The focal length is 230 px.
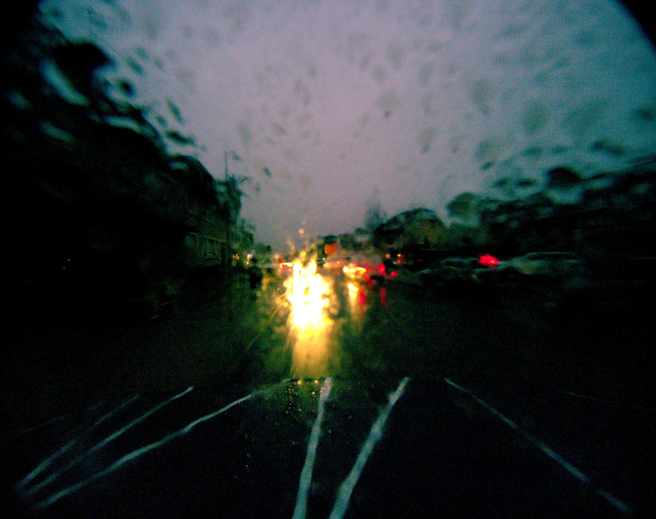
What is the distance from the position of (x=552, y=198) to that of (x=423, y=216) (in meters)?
18.7

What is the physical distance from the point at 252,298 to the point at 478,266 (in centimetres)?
1005

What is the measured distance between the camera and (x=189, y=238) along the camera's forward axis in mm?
15023

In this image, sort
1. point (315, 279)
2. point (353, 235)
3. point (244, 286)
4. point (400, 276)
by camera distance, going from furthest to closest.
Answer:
point (353, 235) → point (315, 279) → point (400, 276) → point (244, 286)

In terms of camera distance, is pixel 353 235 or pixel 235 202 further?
pixel 353 235

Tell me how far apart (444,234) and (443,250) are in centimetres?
678

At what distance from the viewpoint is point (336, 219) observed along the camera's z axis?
3829cm

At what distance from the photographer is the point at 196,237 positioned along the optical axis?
1636cm

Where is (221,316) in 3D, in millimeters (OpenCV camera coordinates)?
(-3193, 1611, 6800)

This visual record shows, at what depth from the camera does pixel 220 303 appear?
28.5 ft

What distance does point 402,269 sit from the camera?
27.4 metres

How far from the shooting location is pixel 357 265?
47.5 ft

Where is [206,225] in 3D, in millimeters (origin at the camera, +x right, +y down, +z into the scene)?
(-9909, -2979, 18576)

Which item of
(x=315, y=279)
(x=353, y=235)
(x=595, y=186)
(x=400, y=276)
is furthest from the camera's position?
(x=353, y=235)

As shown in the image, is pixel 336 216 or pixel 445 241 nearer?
pixel 336 216

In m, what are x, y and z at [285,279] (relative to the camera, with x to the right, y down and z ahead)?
(-3.74, 1.49, 19.78)

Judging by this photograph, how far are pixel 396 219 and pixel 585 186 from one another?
26817mm

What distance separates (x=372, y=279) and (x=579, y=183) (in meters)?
33.1

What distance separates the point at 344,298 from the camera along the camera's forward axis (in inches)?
372

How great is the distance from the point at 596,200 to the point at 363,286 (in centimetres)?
2938

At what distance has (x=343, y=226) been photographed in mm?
38276

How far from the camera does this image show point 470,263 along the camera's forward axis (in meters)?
10.4

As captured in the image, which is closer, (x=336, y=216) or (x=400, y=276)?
(x=400, y=276)
